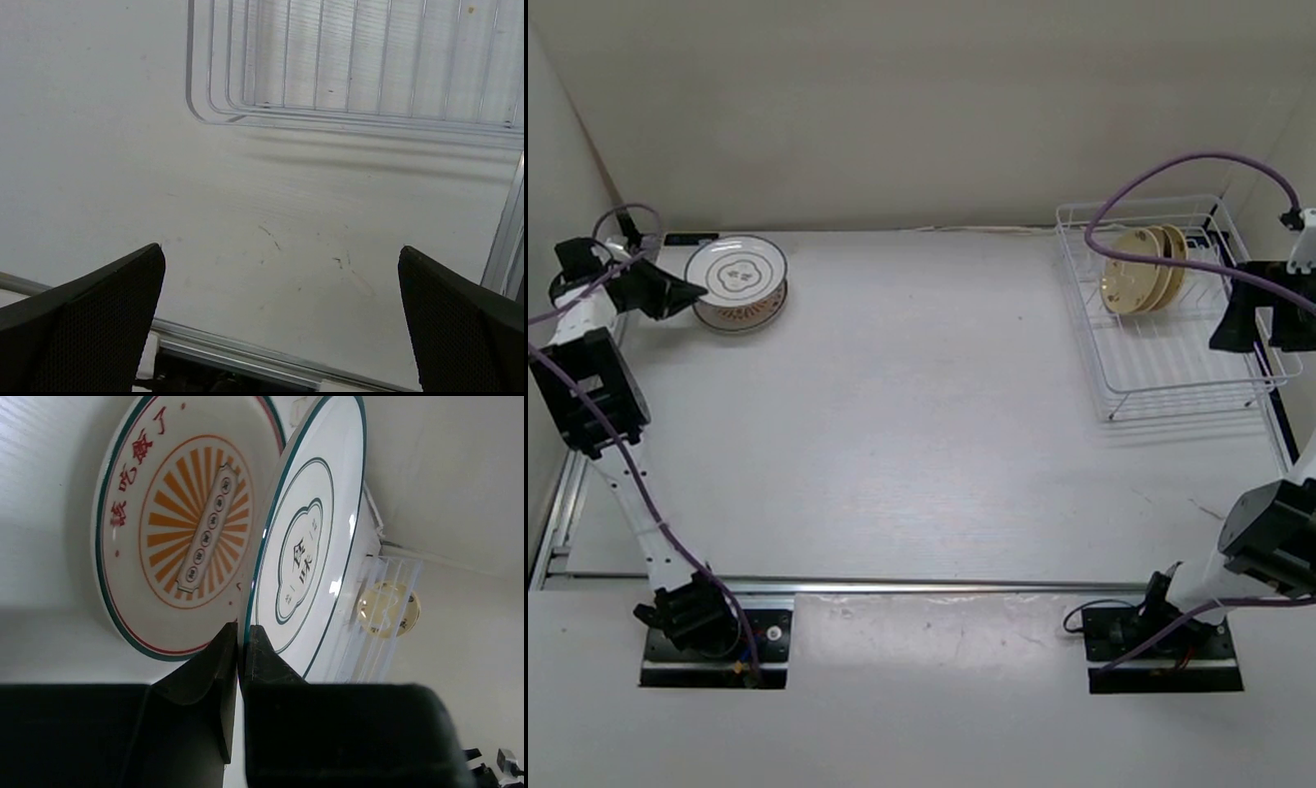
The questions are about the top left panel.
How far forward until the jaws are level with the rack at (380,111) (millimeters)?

About 245 mm.

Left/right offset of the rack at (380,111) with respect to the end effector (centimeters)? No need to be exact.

9 cm to the right.

